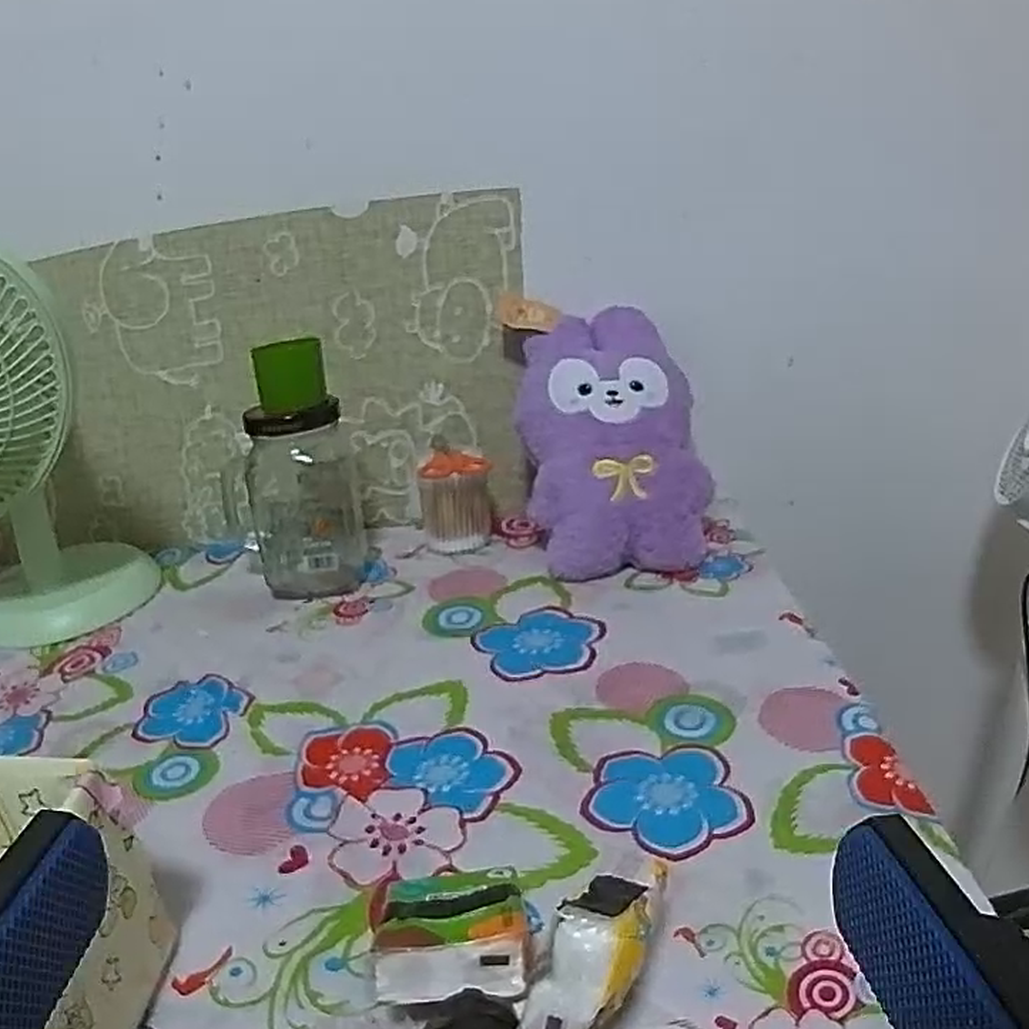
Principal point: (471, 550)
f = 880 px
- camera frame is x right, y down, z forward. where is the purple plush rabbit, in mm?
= [109, -60, 615]
